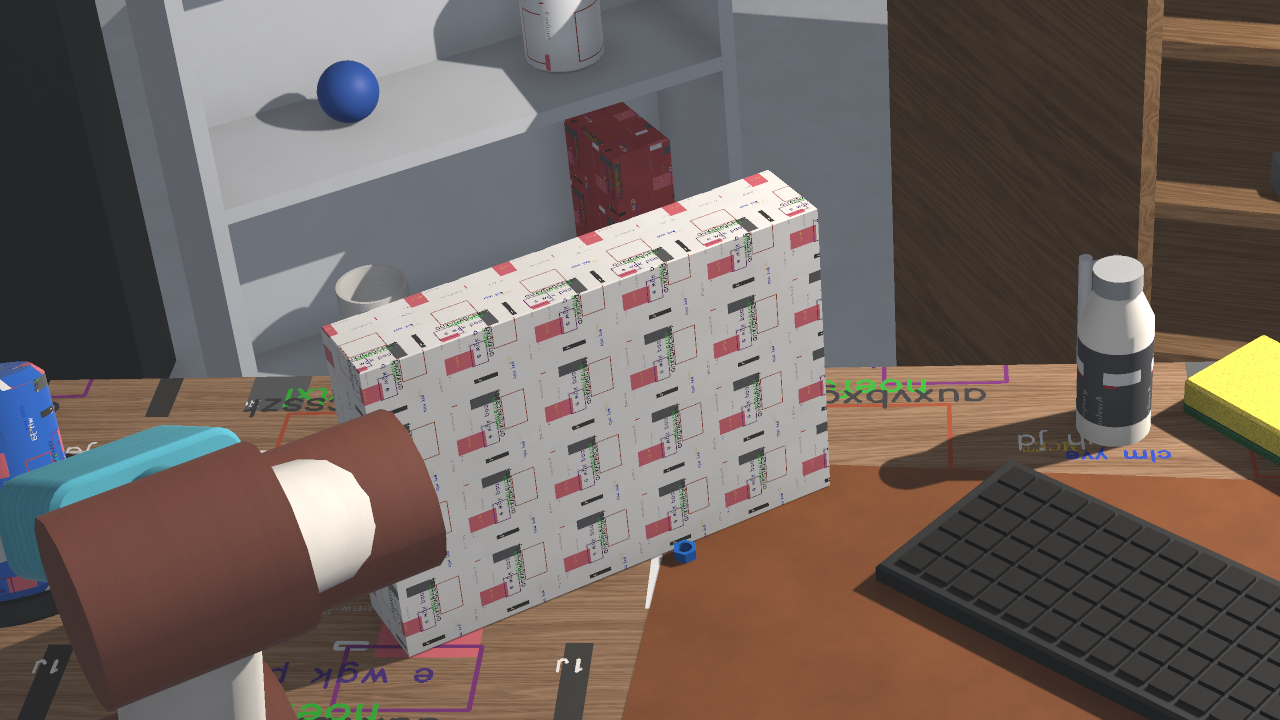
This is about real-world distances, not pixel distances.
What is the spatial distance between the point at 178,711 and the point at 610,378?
458 mm

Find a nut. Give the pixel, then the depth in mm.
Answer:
[682, 549], 1479 mm

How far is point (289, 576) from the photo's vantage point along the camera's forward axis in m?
0.942

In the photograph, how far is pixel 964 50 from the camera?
2.174 m

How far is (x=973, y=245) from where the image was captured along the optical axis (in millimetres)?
2272

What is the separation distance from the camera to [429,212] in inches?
95.72

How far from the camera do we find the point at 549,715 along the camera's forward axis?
1373 millimetres

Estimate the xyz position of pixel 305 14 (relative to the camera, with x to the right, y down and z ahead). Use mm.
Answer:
(-306, -316, 2264)

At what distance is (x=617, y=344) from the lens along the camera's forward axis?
138.5cm

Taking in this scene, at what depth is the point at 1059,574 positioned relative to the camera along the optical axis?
1410 mm

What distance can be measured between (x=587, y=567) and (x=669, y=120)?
1087 mm

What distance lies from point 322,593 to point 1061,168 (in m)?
1.082

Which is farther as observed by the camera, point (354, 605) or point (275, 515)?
point (354, 605)

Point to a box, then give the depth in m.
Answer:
[599,399], 1.397 m

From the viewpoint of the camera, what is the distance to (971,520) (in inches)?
57.32

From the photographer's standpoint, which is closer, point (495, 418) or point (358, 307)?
point (495, 418)

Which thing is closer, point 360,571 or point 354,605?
point 360,571

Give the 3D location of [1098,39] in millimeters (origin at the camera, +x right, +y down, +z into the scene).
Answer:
(359, -251, 1937)

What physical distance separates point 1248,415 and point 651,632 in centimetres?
39.3
